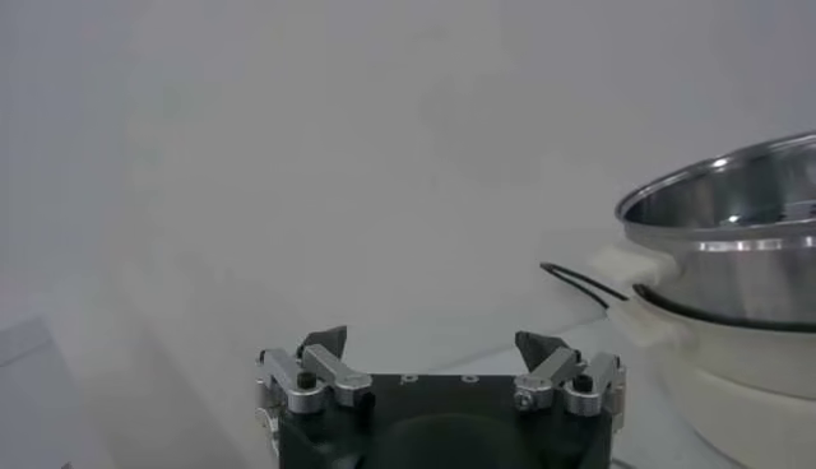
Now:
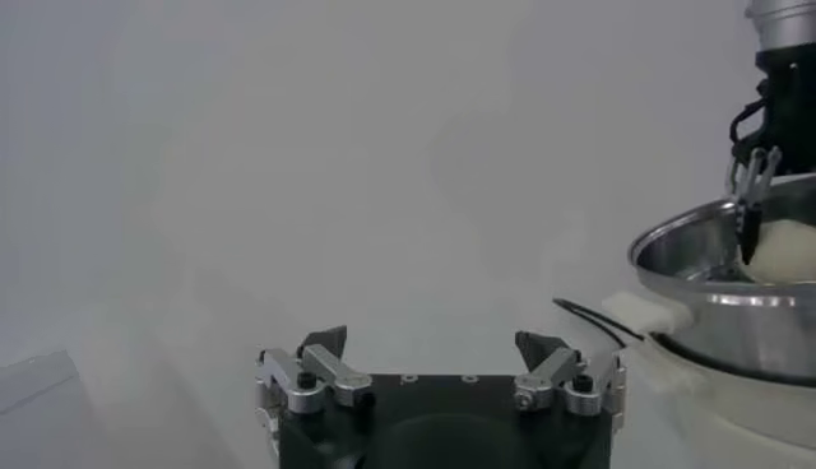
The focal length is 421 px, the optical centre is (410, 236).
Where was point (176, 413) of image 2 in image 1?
[160, 382]
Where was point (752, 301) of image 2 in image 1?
[739, 246]
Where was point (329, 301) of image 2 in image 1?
[314, 268]
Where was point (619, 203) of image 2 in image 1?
[609, 167]
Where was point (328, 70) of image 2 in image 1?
[310, 27]
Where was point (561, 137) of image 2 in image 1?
[551, 98]
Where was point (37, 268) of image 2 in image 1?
[11, 234]
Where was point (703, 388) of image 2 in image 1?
[688, 341]
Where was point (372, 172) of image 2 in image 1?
[357, 135]
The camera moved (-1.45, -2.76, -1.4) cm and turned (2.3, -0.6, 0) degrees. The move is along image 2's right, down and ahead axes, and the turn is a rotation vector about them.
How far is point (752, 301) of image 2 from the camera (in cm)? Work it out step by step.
Match in image 1: (739, 246)
Lens distortion: small
With the camera's turn undone = (739, 246) rotated by (-2.3, 0.6, 0) degrees = (747, 263)
Disparity in y = 263 - 301 = -38 px
Pixels from centre = 263 - 236 = 27 px
Depth = (focal length * move down - pixels from centre * move ahead) / disparity = (421 * (-2.76) - 27 * (-1.4)) / (-38) = (-1161.96 - (-37.8)) / (-38) = -1124.16 / (-38) = 29.6 cm
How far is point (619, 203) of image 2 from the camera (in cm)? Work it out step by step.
Match in image 1: (609, 167)
Lens distortion: small
With the camera's turn undone = (609, 167) rotated by (-2.3, 0.6, 0) degrees = (613, 184)
Disparity in y = 184 - 203 = -19 px
Pixels from centre = 184 - 236 = -52 px
Depth = (focal length * move down - pixels from centre * move ahead) / disparity = (421 * (-2.76) - (-52) * (-1.4)) / (-19) = (-1161.96 - 72.8) / (-19) = -1234.76 / (-19) = 65.0 cm
